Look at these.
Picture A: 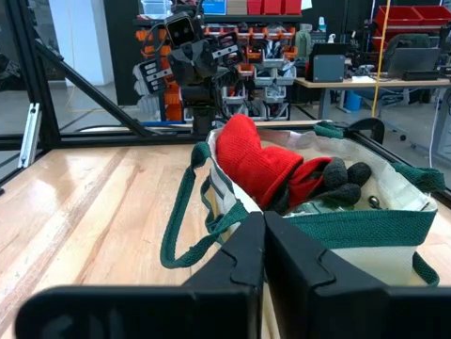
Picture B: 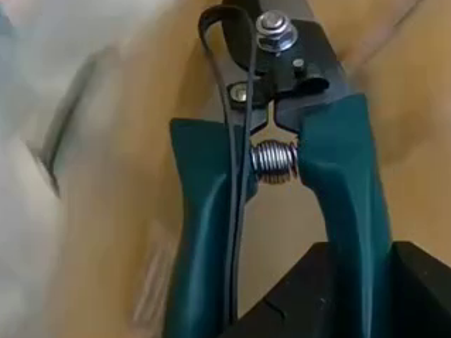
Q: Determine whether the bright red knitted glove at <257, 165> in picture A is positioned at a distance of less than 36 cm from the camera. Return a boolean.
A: true
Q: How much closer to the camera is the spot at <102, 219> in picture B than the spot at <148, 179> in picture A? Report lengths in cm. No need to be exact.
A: 35 cm
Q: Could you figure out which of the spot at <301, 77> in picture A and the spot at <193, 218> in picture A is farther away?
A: the spot at <301, 77> in picture A
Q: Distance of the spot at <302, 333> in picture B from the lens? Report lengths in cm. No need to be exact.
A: 6 cm
